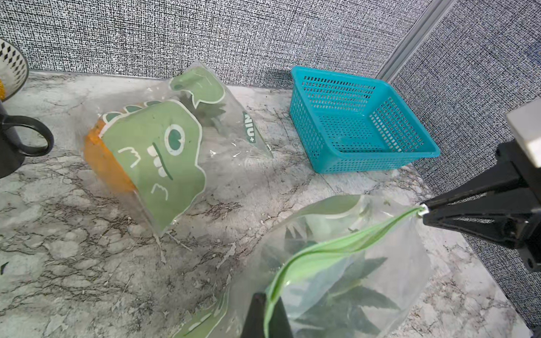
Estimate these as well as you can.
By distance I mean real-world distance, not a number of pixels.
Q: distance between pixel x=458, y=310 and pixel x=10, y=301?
About 710 millimetres.
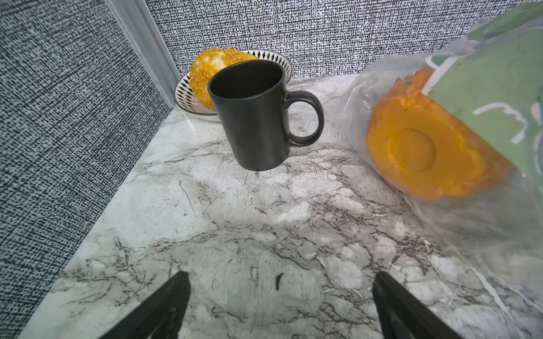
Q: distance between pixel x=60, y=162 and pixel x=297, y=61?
About 424 millimetres.
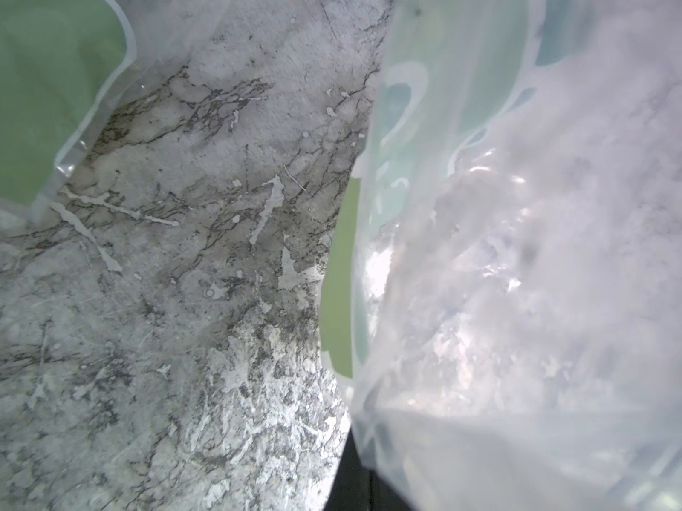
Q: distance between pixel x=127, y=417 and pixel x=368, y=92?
About 251 millimetres.
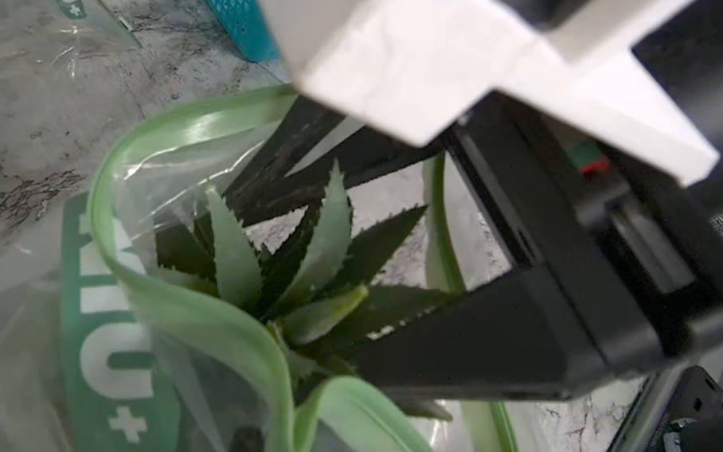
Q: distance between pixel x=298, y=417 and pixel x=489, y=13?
About 68 millimetres.
